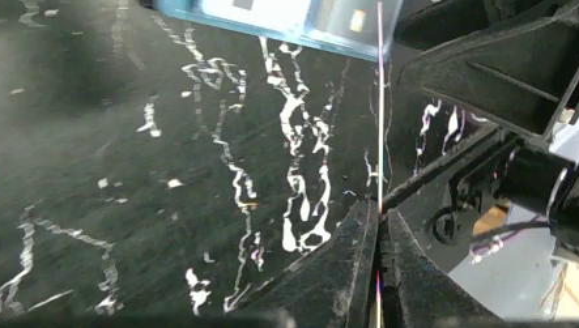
How much more depth does pixel (390,123) have than pixel (243,221)? Report lengths in millimetres.
roughly 63 mm
How far from the camera would you say pixel (47,15) is? Report lengths in millimetres.
roughly 209 mm
Pixel (510,276): less than 300 mm from camera?
no
How far from the camera would you say pixel (488,114) is? Report lengths in millimetres.
roughly 282 mm
Hey, which is nearer the camera, pixel (181,213) or pixel (33,229)?
pixel (33,229)
Estimate, in the real 3D scene, the distance from pixel (510,276) to pixel (47,15). Report lengths in millimetres.
roughly 629 mm
